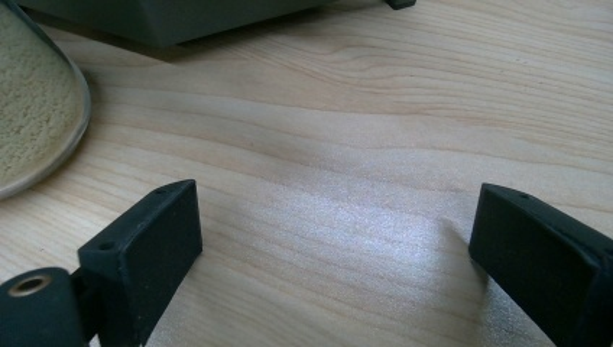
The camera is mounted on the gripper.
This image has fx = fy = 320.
Q1. Depth of the point near (x=32, y=109) from the viewer (centimeters)? A rough figure will do.
A1. Around 8 centimeters

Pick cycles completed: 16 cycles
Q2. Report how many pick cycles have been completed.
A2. 16 pick cycles have been completed.

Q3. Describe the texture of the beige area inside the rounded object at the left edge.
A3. Rough and porous, with small pits

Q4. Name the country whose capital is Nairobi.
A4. Kenya

Q5. So how far away from us is pixel (x=39, y=259) in this picture (centimeters)? A rough figure will do.
A5. Around 8 centimeters

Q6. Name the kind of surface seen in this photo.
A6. A light wood-grain tabletop

Q7. How long would a straight line from the point near (x=32, y=109) to pixel (x=366, y=70) be (centimeters)? A rough figure will do.
A7. Around 9 centimeters

Q8. How far from the camera would you say pixel (x=269, y=195) is (centimeters)? A rough figure will do.
A8. Around 8 centimeters

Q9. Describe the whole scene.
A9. A pale wood-grain surface fills most of the view, with two dark gripper fingers reaching in from the lower left and lower right. At the upper left is part of a rounded object with a beige, porous-looking interior and a smooth rim. A dark, angular object sits along the top edge, and light reflects off the surface between the fingers.

